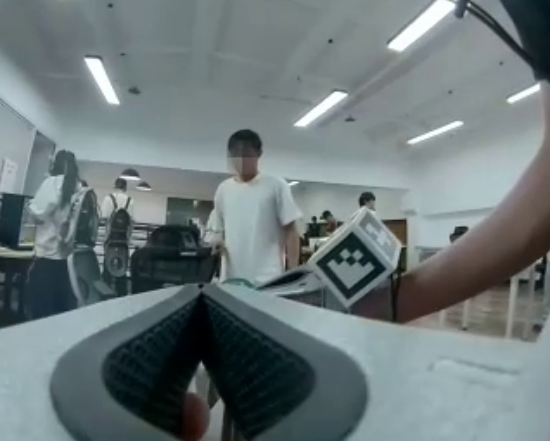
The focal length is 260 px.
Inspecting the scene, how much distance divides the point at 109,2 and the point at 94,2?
8.28 inches

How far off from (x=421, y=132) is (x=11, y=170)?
7.763 meters

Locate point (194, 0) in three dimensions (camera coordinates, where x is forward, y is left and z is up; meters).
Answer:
(2.373, 0.858, 2.671)

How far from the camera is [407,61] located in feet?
11.564

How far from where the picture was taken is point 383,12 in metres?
2.683

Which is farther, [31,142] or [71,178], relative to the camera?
[31,142]

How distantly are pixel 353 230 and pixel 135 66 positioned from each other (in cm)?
478.7

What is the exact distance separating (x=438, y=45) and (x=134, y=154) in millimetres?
5472

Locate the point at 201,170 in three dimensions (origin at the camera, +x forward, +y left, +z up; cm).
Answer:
(497.3, 143.8, 97.5)

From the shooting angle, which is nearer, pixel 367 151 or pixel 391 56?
pixel 391 56

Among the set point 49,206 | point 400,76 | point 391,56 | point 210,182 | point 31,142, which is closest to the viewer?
point 49,206

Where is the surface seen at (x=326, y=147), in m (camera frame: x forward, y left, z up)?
(5.928, -1.203, 1.612)

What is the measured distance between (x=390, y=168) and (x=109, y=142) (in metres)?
6.496

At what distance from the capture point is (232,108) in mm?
5095

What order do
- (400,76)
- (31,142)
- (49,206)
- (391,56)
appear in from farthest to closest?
(400,76)
(391,56)
(31,142)
(49,206)

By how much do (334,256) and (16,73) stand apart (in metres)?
4.103

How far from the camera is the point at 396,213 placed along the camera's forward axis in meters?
6.815

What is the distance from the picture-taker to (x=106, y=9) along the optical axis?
2.148 metres

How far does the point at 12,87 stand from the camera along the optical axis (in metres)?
1.941

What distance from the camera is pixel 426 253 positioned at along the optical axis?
5980mm

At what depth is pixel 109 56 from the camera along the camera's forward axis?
3.024 m

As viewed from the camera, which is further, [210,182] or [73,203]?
[210,182]

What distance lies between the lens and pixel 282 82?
433.2 cm
